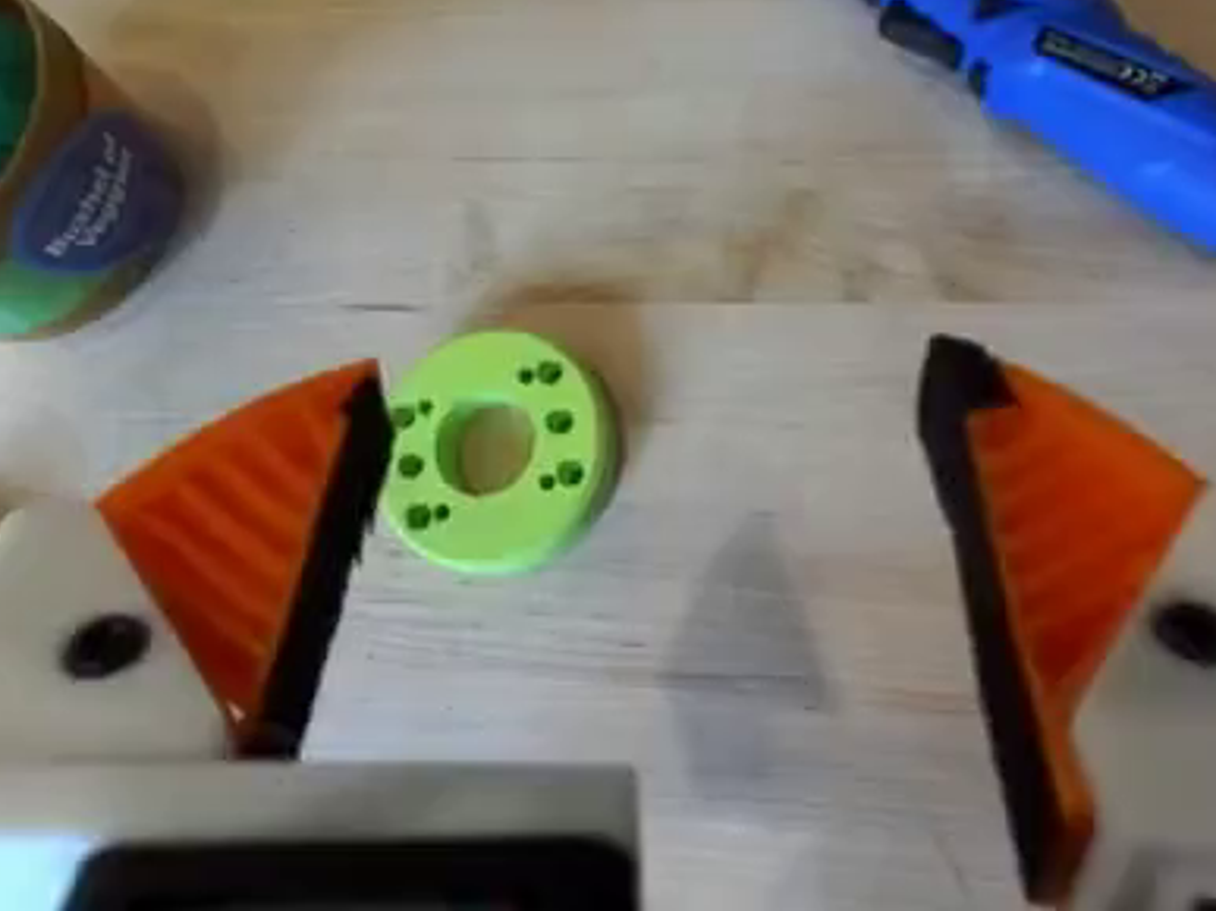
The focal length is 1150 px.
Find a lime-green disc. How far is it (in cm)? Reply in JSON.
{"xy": [501, 532], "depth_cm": 40.7}
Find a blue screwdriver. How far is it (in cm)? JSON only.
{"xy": [1173, 139], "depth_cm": 37.2}
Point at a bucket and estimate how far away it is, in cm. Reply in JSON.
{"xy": [61, 237], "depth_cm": 45.0}
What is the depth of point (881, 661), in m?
0.380
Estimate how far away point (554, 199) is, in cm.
47.2
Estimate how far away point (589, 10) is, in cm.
50.0
